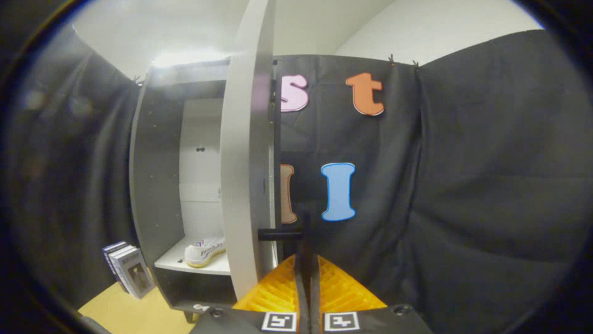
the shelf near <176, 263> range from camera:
42.1 cm
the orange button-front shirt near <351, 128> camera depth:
no orange button-front shirt in view
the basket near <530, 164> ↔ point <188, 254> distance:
no basket visible
